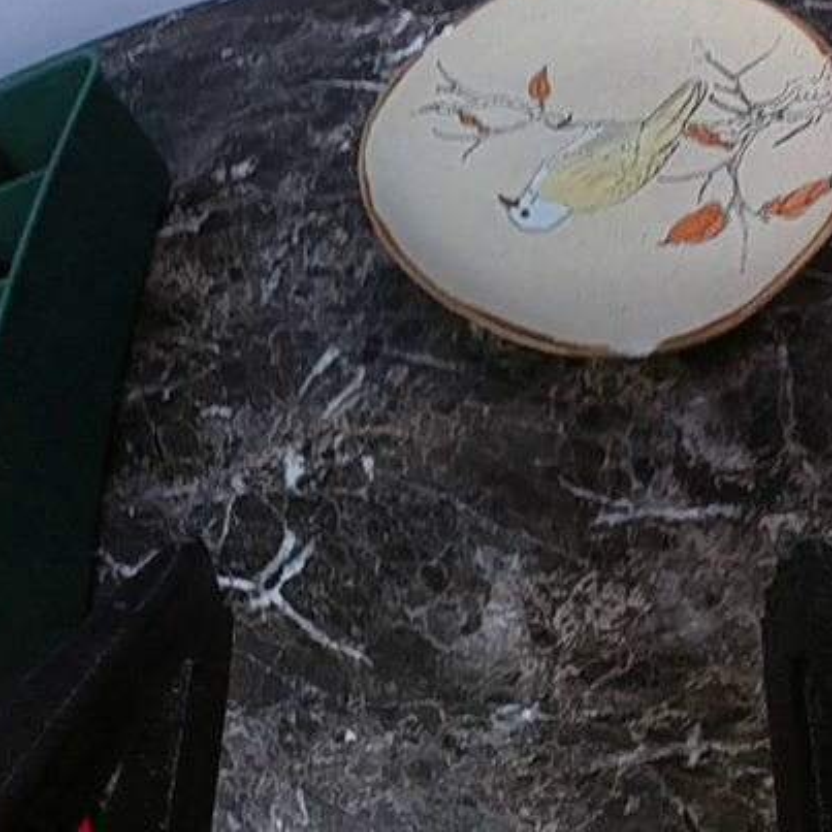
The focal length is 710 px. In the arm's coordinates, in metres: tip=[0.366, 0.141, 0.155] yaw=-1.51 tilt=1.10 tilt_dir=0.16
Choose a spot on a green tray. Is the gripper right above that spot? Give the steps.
Green tray: at (1, 232)
Where the gripper would land: (590, 648)
Offset right in the image ≈ -0.283 m
Offset up in the image ≈ 0.178 m
Image right, in the arm's axes = (cos(yaw), sin(yaw)) = (cos(-1.51), sin(-1.51)) = (0.061, -0.998)
Image up, in the arm's axes = (-sin(yaw), cos(yaw)) = (0.998, 0.061)
Move = offset right × image right + offset up × image up = -0.283 × (0.061, -0.998) + 0.178 × (0.998, 0.061) = (0.160, 0.293) m
Target = tip + move = (0.366, 0.141) + (0.160, 0.293) = (0.526, 0.434) m
Length of the move = √(0.160² + 0.293²) = 0.334 m
Lined up (within 0.02 m)? 0.334 ≥ 0.02, so no
